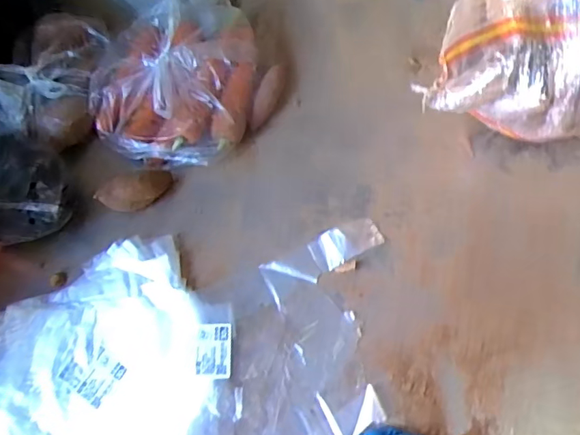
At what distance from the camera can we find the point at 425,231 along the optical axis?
59.4 centimetres

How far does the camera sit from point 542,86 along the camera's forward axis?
0.51 m

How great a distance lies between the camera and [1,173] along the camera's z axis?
537 mm

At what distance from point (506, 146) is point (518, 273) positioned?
166 mm

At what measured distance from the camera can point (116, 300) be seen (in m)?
0.58

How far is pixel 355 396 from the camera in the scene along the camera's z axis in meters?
0.53

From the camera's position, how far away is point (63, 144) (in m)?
0.62

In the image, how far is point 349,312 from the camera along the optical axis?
563 mm

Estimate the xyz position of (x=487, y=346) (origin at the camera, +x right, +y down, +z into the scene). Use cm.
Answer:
(21.4, 13.9, 53.8)

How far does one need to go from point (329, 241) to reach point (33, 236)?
340mm

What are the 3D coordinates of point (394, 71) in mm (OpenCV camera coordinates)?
(143, -198, 679)

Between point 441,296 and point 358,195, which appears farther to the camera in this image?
point 358,195

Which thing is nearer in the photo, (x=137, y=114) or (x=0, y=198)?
(x=0, y=198)

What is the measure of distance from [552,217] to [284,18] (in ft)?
1.49

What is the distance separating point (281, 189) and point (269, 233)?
0.06m

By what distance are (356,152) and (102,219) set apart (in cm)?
35.4

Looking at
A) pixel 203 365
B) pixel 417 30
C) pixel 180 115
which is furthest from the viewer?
pixel 417 30

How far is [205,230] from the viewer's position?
0.61 metres

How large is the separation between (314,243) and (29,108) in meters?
0.39

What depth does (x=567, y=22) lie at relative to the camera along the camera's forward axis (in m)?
0.49

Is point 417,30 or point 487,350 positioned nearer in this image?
point 487,350

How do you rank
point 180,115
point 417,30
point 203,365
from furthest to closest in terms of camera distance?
point 417,30
point 180,115
point 203,365

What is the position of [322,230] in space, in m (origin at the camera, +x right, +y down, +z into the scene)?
(0.039, 0.015, 0.597)
